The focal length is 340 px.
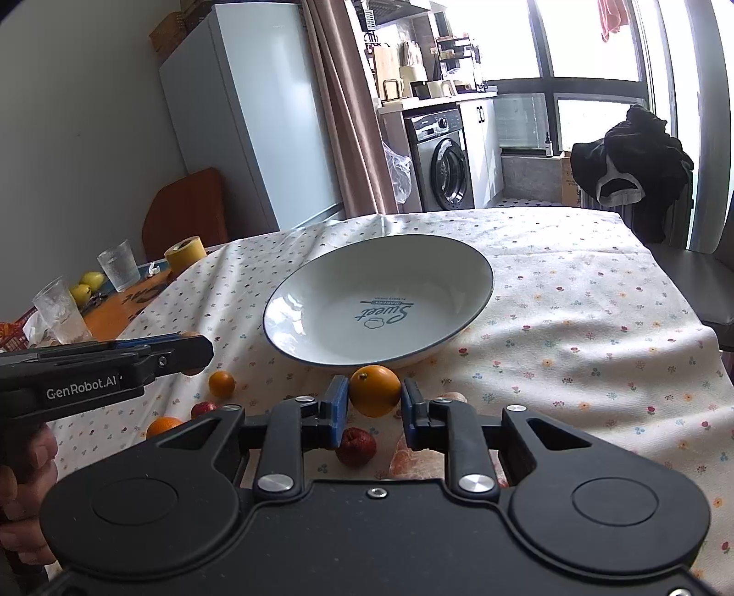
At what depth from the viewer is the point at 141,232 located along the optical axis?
1.177 meters

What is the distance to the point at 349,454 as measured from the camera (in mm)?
193

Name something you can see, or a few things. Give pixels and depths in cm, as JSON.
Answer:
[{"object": "tape roll", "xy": [184, 253], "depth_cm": 57.2}, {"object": "red fruit", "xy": [355, 446], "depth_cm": 19.3}, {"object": "cloth", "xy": [573, 321], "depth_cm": 25.6}]

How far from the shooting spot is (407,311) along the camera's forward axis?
319mm

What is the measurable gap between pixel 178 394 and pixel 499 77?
3.023 m

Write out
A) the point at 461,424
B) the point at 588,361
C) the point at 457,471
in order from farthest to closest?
1. the point at 588,361
2. the point at 461,424
3. the point at 457,471

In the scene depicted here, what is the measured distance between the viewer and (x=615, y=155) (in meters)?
0.846

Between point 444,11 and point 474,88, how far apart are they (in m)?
0.858

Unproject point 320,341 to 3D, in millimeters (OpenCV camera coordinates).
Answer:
(-51, 36, 307)

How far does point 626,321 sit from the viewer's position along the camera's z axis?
240 millimetres

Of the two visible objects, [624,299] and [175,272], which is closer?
[624,299]

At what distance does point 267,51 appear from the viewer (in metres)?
0.897

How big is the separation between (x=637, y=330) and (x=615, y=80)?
267.0cm

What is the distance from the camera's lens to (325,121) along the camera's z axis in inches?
46.17

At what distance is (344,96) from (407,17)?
5.018ft

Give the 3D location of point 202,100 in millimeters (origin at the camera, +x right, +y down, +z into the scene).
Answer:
(-626, -726, 956)

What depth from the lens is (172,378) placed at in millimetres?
313

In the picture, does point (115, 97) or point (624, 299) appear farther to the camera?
point (115, 97)
